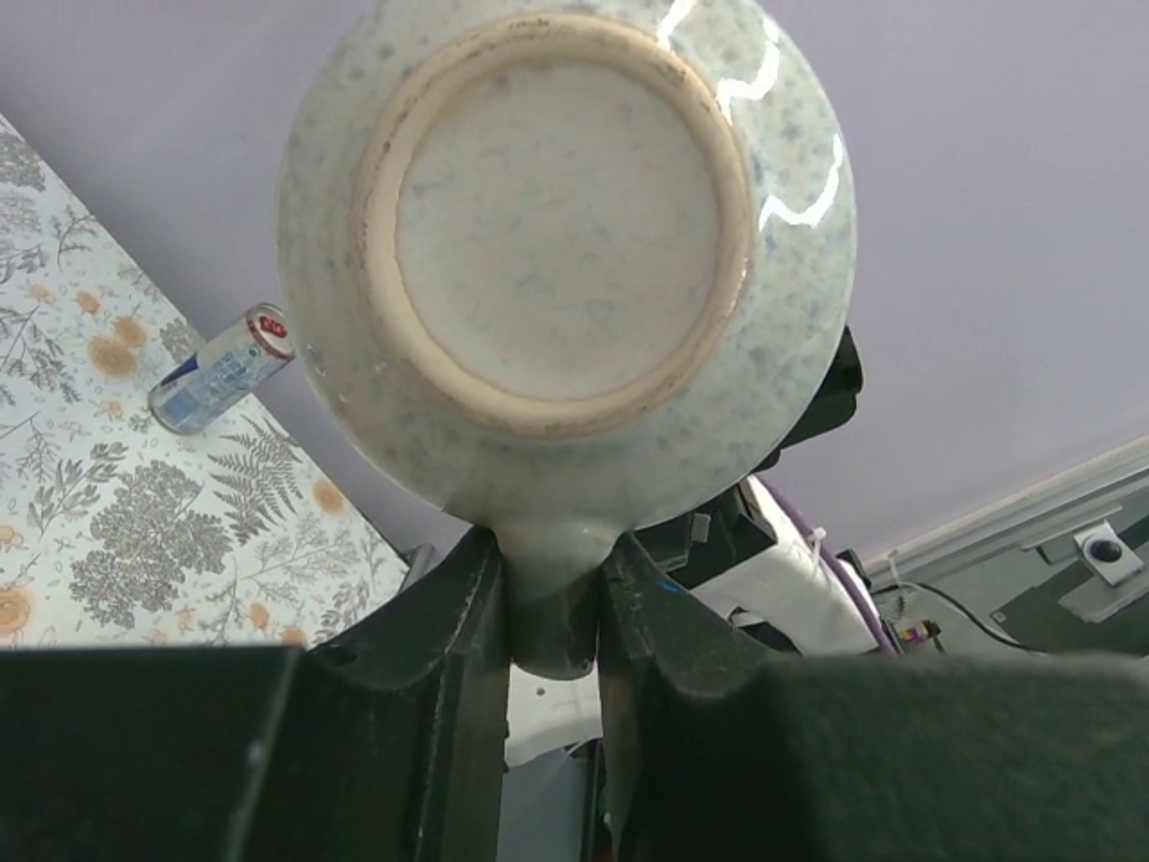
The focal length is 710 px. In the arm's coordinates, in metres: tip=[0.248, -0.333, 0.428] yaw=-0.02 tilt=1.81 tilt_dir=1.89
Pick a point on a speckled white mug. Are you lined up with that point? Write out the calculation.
Speckled white mug: pixel (568, 216)
Where the gripper would land if it went straight down: left of the picture
Gap right in the picture ~ -0.053 m, ignoring height (the point only appears right of the landing spot because of the viewpoint)
Gap up in the picture ~ -0.033 m
Picture right, in the arm's axes = (cos(yaw), sin(yaw)) = (cos(-0.02), sin(-0.02)) = (1.000, -0.020)
Picture up, in the arm's axes = (-sin(yaw), cos(yaw)) = (0.020, 1.000)
Move = gap right * picture right + gap up * picture up = -0.053 * (1.000, -0.020) + (-0.033) * (0.020, 1.000) = (-0.054, -0.032) m
Goal = tip + move = (0.248, -0.333) + (-0.054, -0.032) = (0.194, -0.365) m
Distance to move = sqrt((-0.054)**2 + (-0.032)**2) = 0.063 m
Lined up (within 0.02 m)? 0.063 >= 0.02, so no
